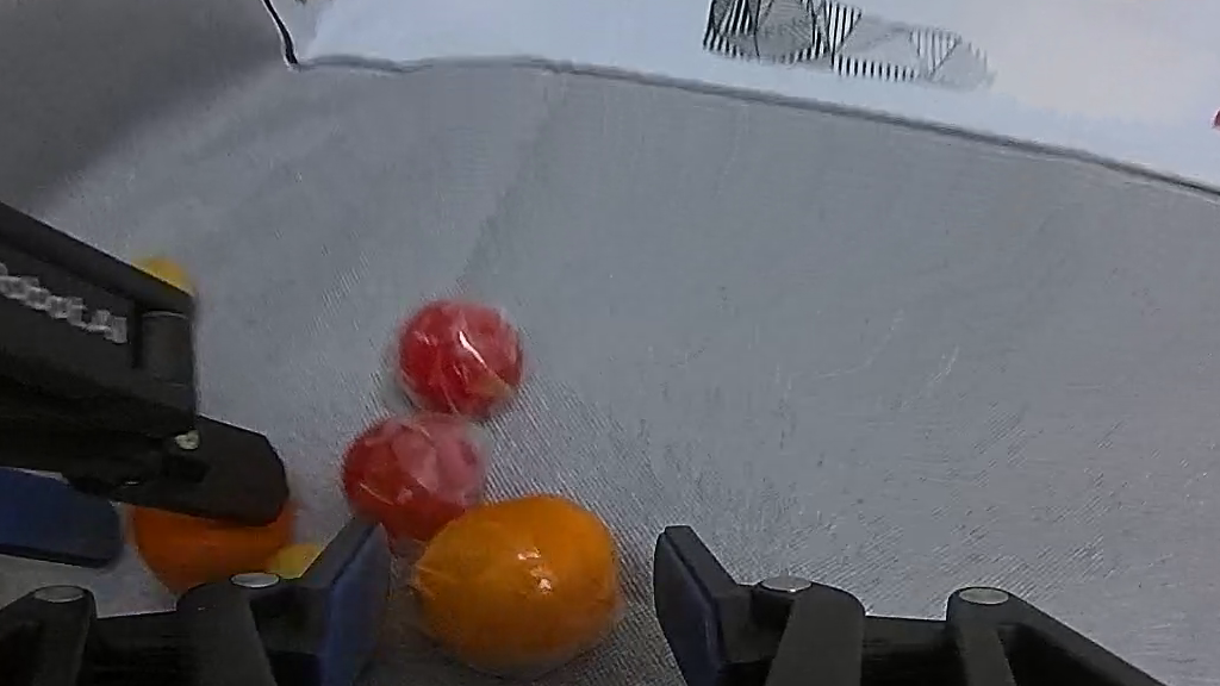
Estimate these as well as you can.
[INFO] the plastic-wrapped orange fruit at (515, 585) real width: 1.5 inches.
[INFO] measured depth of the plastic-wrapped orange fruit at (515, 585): 6.5 inches.
